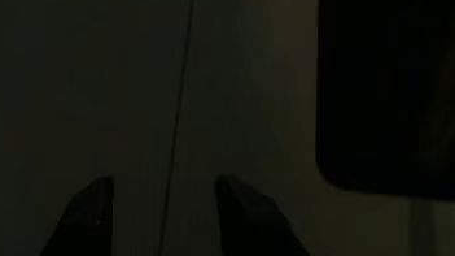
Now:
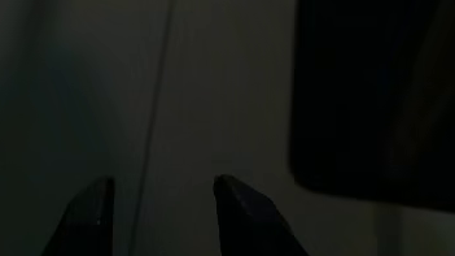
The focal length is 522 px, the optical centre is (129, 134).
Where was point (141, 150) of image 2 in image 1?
[167, 152]
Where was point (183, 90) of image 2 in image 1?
[207, 91]
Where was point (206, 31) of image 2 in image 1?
[228, 31]
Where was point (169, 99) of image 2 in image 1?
[193, 100]
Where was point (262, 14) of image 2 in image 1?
[284, 11]
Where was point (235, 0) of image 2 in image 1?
out of view
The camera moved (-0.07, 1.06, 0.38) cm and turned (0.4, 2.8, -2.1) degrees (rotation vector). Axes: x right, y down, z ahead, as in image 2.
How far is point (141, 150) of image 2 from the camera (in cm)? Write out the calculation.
Same point in image 1: (167, 152)
Lens distortion: small
Without the rotation = (167, 152) rotated by (-0.4, -2.8, 2.1) degrees = (141, 157)
Parallax in y = 157 - 150 = 7 px, too small to triangulate
Depth ≈ 75.7 cm
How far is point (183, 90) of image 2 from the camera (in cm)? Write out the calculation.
Same point in image 1: (207, 91)
Lens distortion: small
Without the rotation = (207, 91) rotated by (-0.4, -2.8, 2.1) degrees = (183, 97)
Parallax in y = 97 - 90 = 7 px, too small to triangulate
Depth ≈ 78.7 cm
